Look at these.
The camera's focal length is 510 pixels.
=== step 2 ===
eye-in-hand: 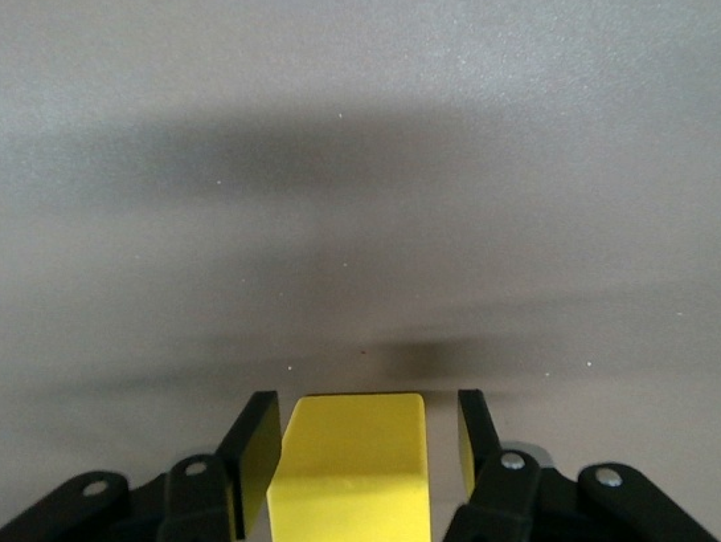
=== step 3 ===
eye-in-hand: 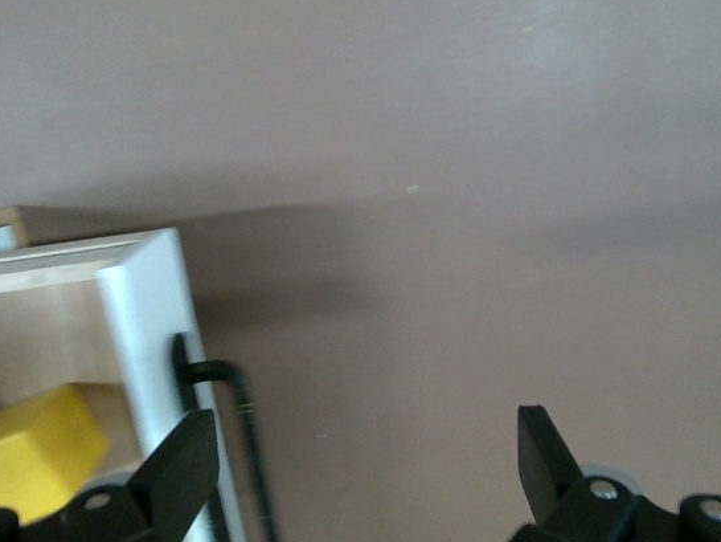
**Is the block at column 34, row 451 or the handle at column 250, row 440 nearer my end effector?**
handle

